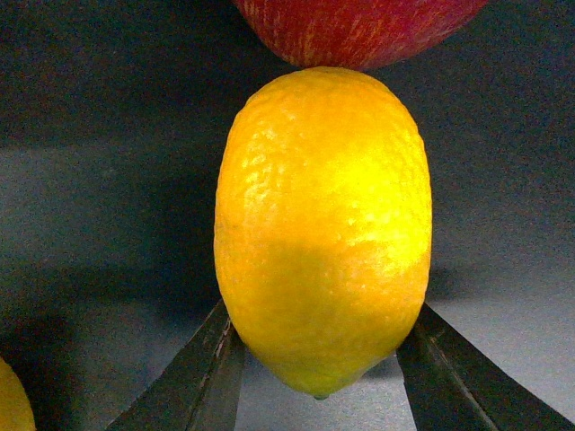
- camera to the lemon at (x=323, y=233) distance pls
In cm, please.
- 6.5 cm.
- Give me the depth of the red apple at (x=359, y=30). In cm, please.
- 6.7 cm.
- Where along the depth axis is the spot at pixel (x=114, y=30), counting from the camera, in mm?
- 114 mm.
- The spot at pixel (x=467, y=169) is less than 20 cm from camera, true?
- Yes.
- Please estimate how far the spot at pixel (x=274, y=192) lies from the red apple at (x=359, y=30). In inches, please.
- 1.4 in.
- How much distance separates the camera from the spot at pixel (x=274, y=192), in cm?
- 6.6 cm.
